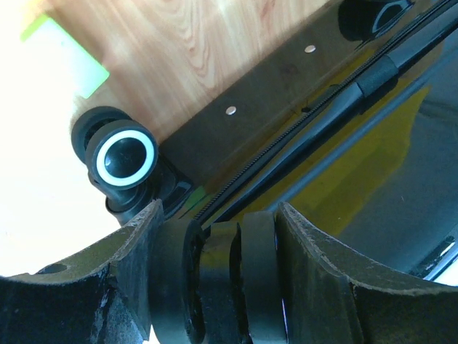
(1) To stop the small green block at x=51, y=45 from being pushed sideways into the black twin caster wheel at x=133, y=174, which side of the small green block at x=51, y=45 should a stopper go on, right or left, as the camera sees it? Answer in JSON.
Solution: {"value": "right"}
(2) If the camera image is displayed rotated a half-turn, which side, right or left, would the small green block at x=51, y=45 be on relative to the black twin caster wheel? Answer in JSON.
Solution: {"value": "right"}
